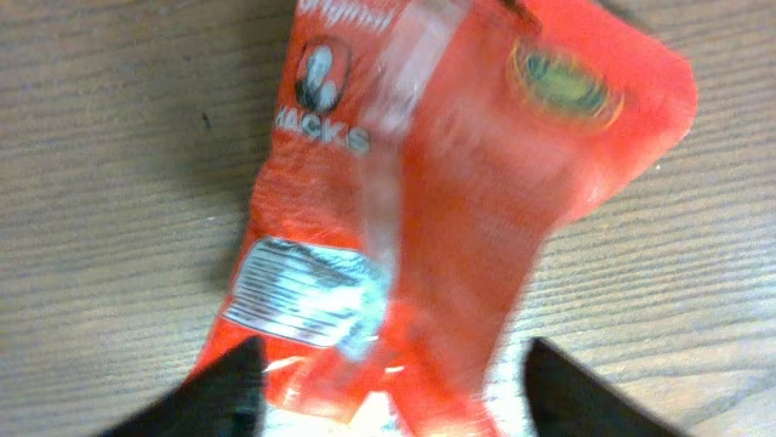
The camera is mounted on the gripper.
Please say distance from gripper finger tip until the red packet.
31 mm

